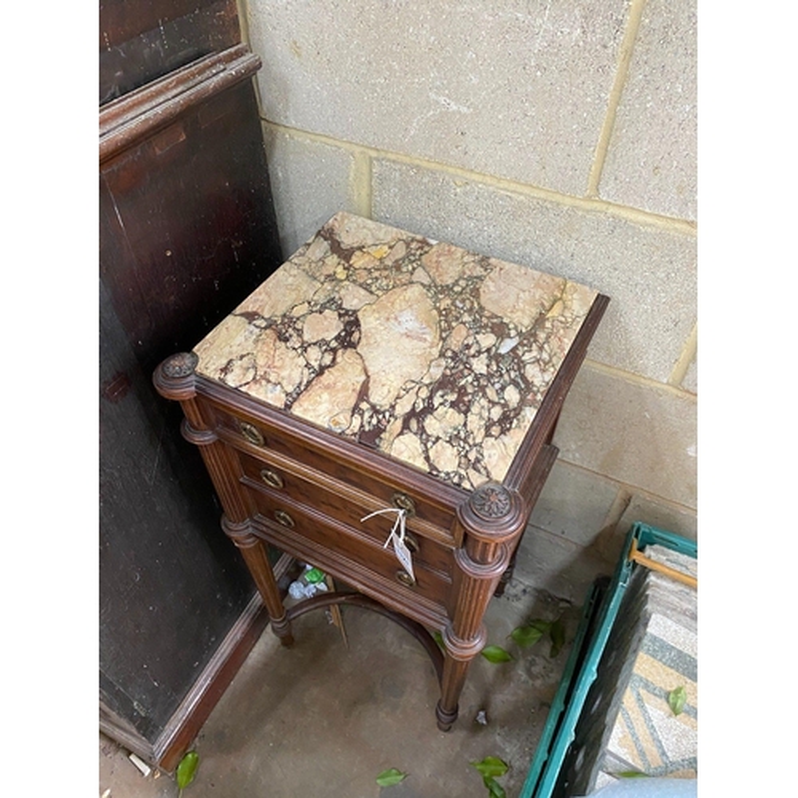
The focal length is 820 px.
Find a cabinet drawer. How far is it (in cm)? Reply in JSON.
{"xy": [339, 471], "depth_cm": 97.4}
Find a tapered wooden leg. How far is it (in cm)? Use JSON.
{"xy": [260, 576], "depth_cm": 133.8}
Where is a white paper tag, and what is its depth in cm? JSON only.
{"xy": [398, 538], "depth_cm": 97.8}
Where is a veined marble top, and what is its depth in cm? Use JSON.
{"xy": [402, 347], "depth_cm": 100.6}
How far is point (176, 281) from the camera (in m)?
1.092
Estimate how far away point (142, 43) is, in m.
0.943
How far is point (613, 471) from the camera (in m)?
1.337
